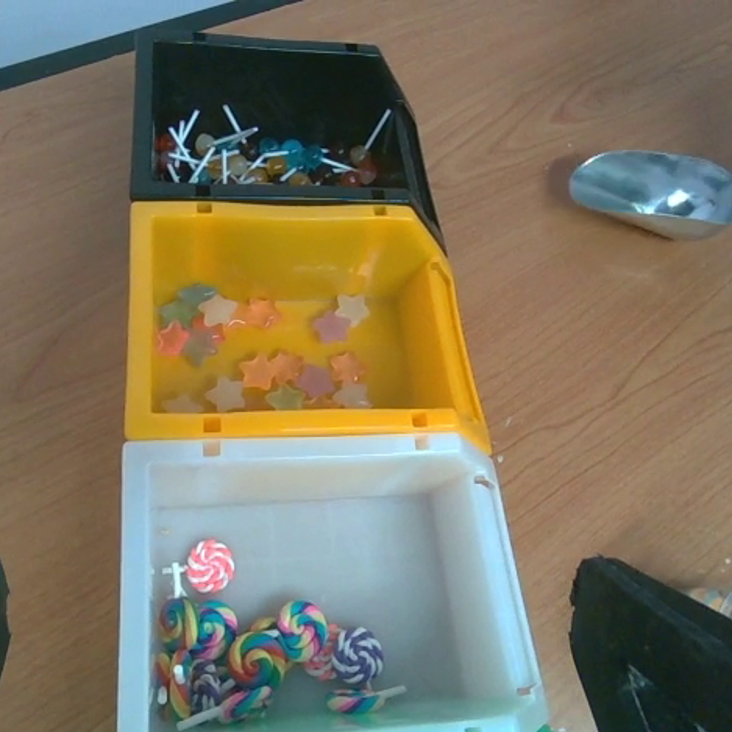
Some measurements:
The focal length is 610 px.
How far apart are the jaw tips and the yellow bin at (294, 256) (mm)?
253 mm

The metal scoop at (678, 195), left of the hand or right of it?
right

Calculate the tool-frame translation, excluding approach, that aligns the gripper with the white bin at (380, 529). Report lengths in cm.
4.7 cm right, 13.4 cm down

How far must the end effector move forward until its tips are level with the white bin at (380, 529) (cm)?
18.4 cm

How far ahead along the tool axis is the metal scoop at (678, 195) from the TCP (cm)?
34.5 cm

